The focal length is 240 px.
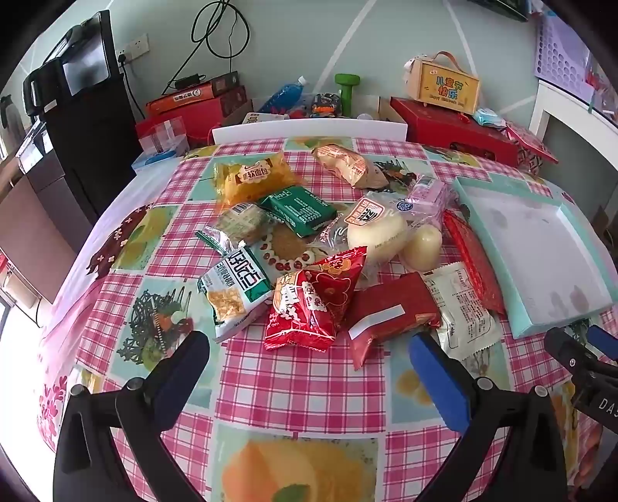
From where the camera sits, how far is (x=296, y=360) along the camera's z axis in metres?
0.166

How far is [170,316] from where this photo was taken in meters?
0.191

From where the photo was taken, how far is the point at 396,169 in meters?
0.321

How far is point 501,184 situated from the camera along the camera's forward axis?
302mm

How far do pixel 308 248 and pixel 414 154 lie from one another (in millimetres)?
274

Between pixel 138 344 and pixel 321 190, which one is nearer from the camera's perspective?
pixel 138 344

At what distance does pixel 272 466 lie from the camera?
0.116 m

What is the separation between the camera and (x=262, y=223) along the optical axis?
0.765 ft

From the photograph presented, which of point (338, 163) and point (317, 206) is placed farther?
point (338, 163)

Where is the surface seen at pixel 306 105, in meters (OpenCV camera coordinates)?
(-0.003, -0.457, 0.566)

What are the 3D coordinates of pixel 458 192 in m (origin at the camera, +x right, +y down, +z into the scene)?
(0.202, -0.099, 0.262)

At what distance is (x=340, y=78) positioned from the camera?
1.651 feet

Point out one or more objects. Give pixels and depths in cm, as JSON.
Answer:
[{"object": "white packet", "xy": [463, 313], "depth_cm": 15.9}, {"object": "red flat packet", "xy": [390, 313], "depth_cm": 16.1}, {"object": "blue bottle", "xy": [286, 90], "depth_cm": 52.3}, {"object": "green dumbbell", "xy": [346, 89], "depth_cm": 53.1}, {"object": "red crinkled bag", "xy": [313, 301], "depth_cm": 13.9}, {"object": "green-and-white bag", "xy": [231, 290], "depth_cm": 17.6}]

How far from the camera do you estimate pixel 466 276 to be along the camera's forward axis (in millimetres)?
180

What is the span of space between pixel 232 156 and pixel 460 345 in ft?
1.332

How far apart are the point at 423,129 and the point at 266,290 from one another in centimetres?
49.5

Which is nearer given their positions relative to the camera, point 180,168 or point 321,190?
point 321,190

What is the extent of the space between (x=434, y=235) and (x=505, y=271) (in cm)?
8.6
